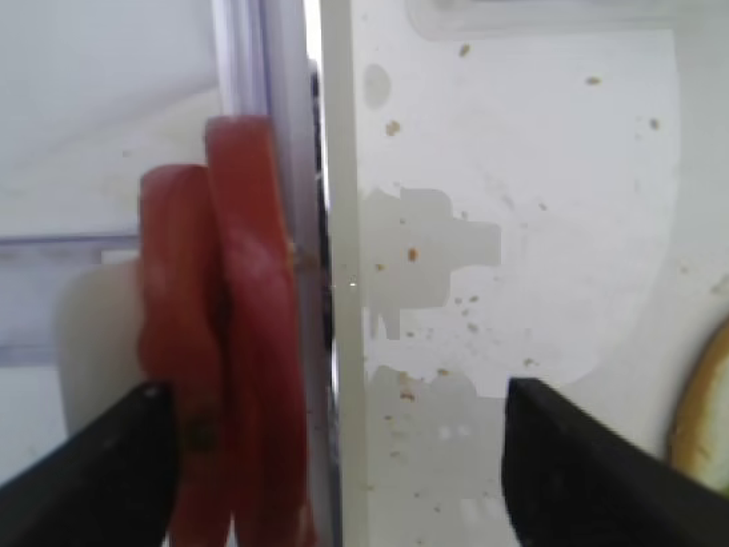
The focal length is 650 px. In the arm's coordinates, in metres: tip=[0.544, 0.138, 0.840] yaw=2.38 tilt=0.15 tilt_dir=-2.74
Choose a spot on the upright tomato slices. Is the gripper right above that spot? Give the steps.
Upright tomato slices: at (231, 348)
Spot straight below the gripper: (326, 330)
Gap right in the picture: about -0.020 m
Gap up in the picture: about 0.015 m, after correcting for the viewing angle (in raw pixels, the point is below the landing spot)
Picture right, in the arm's axes = (cos(yaw), sin(yaw)) = (cos(2.38), sin(2.38)) = (-0.724, 0.690)
Picture up, in the arm's axes = (-sin(yaw), cos(yaw)) = (-0.690, -0.724)
Move = gap right * picture right + gap up * picture up = -0.020 * (-0.724, 0.690) + 0.015 * (-0.690, -0.724) = (0.004, -0.025) m
Goal = tip + move = (0.544, 0.138) + (0.004, -0.025) = (0.548, 0.113) m
Length of the move = sqrt(0.004^2 + (-0.025)^2) = 0.025 m
Lined up (within 0.02 m)? 0.025 >= 0.02, so no
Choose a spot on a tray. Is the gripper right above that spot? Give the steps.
Tray: at (509, 254)
Spot straight below the gripper: (326, 330)
Gap right in the picture: about 0.049 m
Gap up in the picture: about 0.020 m
Picture right, in the arm's axes = (cos(yaw), sin(yaw)) = (cos(2.38), sin(2.38)) = (-0.724, 0.690)
Picture up, in the arm's axes = (-sin(yaw), cos(yaw)) = (-0.690, -0.724)
Move = gap right * picture right + gap up * picture up = 0.049 * (-0.724, 0.690) + 0.020 * (-0.690, -0.724) = (-0.049, 0.019) m
Goal = tip + move = (0.544, 0.138) + (-0.049, 0.019) = (0.495, 0.157) m
Length of the move = sqrt((-0.049)^2 + 0.019^2) = 0.053 m
Lined up (within 0.02 m)? 0.053 >= 0.02, so no
